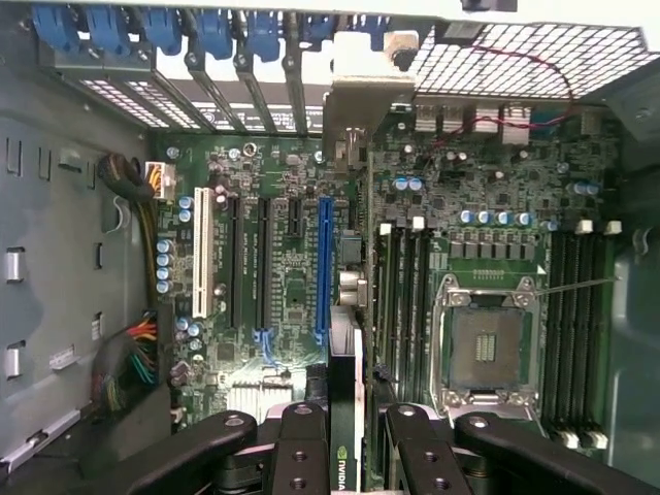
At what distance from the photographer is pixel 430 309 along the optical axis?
0.284 metres

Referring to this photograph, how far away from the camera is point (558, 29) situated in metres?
0.149

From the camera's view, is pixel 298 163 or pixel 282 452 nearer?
pixel 282 452

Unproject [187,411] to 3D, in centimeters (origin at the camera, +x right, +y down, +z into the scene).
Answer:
(-9.9, 11.2, 28.2)

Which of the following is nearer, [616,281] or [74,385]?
[74,385]

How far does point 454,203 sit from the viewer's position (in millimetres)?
282

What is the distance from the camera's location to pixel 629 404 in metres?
0.271

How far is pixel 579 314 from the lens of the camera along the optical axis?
28.4 centimetres

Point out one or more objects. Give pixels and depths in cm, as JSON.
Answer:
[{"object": "empty processor socket", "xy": [485, 345], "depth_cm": 28.6}, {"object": "motherboard", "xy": [289, 309], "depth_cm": 28.2}, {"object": "gpu", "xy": [343, 433], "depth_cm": 12.3}]

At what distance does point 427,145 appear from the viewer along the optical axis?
27.8 centimetres

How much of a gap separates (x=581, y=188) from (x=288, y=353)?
0.763 ft

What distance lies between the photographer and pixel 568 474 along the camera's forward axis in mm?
79

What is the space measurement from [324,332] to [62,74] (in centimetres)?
20.1

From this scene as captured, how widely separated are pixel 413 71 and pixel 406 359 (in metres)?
0.184

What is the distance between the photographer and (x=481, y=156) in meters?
0.281

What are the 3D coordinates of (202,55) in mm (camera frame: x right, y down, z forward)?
(-52, -81, 167)

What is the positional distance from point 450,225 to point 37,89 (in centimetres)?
24.1

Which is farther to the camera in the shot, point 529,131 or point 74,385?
point 529,131
